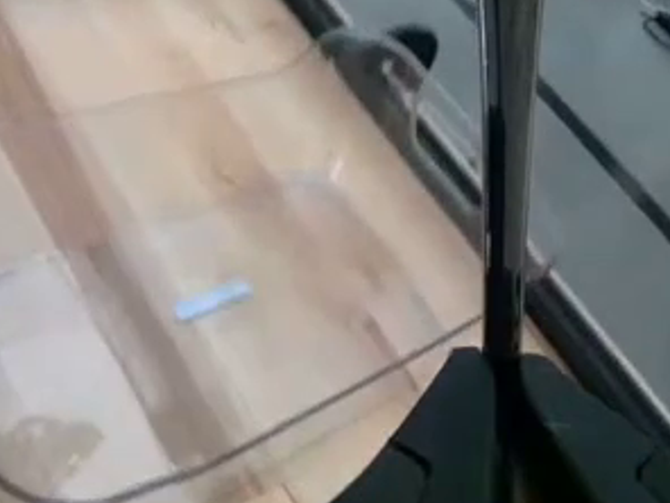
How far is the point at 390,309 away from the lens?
0.43 meters

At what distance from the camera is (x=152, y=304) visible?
389 millimetres

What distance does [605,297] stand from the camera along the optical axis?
1784mm

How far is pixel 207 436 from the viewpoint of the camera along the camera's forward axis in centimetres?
35.4

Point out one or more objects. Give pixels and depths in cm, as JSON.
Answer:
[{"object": "thin dark utensil", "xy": [492, 98], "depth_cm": 9.2}]

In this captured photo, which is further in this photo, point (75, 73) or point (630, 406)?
point (75, 73)

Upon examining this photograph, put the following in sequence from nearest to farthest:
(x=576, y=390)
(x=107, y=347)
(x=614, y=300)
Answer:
1. (x=576, y=390)
2. (x=107, y=347)
3. (x=614, y=300)

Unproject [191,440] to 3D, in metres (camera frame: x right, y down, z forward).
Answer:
(-0.065, 0.088, 0.352)

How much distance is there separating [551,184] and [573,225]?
0.14 metres

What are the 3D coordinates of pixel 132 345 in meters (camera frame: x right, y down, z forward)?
(-0.096, 0.046, 0.372)

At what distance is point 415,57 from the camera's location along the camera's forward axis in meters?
0.53

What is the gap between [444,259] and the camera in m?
0.46

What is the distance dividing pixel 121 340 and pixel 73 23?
0.24 m

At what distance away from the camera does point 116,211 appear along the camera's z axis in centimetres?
41.7

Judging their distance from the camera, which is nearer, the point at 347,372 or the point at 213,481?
the point at 213,481

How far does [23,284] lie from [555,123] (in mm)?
2044

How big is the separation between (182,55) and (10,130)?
13.0 cm

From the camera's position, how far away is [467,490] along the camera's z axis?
0.06m
